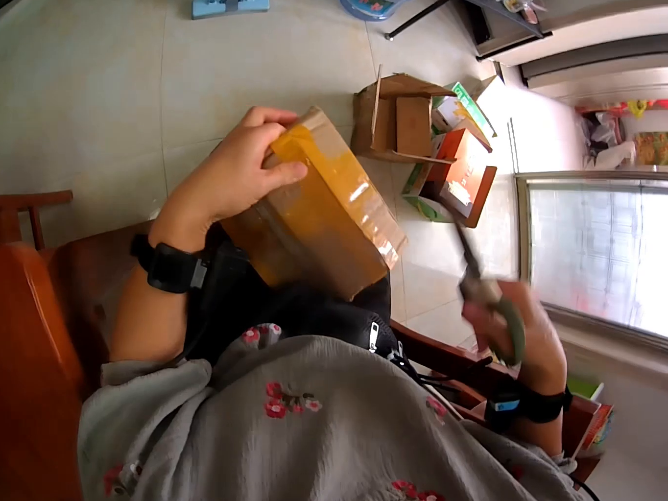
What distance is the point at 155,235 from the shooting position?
0.676 ft

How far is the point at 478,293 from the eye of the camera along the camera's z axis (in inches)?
9.55

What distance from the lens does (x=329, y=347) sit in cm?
30.4

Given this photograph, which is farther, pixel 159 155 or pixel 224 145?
pixel 159 155

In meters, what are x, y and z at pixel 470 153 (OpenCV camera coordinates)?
(0.493, -0.352, 0.972)

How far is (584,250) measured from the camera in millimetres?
1111

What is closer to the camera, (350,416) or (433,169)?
(350,416)

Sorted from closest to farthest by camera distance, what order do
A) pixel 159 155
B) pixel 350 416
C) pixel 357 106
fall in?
pixel 350 416
pixel 159 155
pixel 357 106

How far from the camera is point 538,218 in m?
1.34

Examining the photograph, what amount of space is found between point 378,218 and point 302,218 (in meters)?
0.08

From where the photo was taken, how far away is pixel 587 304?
112.3 centimetres

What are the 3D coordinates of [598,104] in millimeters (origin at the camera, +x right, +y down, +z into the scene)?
(2167, -1198, 1527)

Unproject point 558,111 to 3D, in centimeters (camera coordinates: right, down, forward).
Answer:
(165.6, -103.0, 159.3)

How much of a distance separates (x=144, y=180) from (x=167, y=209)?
0.69 metres

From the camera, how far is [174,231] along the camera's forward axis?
0.680 feet

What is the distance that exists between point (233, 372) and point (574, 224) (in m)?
1.59

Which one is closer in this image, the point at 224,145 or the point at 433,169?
the point at 224,145

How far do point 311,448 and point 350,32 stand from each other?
1251 mm

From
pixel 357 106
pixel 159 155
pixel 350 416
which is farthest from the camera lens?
pixel 357 106

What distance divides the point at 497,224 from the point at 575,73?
1.26 metres

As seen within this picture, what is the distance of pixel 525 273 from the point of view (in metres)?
1.49

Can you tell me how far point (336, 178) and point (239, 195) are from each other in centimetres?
10.6

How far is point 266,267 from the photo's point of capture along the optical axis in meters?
0.43
